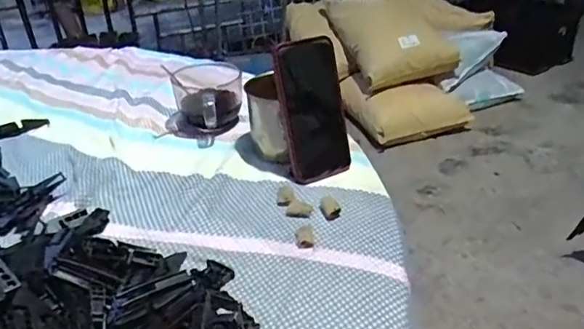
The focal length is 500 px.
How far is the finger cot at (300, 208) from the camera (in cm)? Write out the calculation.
Opposite edges: (286, 208), (312, 210)
Real span parallel to the image plane ≈ 2.8 cm
Span in pixels = √((312 - 286)² + (210 - 208)²) = 26 px
Distance from the camera = focal length · real span / span in pixels = 500 · 2.8 / 26 = 53.8 cm
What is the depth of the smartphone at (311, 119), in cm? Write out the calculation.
Opposite edges: (300, 40), (323, 179)
Real span parallel to the image plane ≈ 16.2 cm
Span in pixels = √((323 - 300)² + (179 - 40)²) = 141 px
Distance from the camera = focal length · real span / span in pixels = 500 · 16.2 / 141 = 57.4 cm
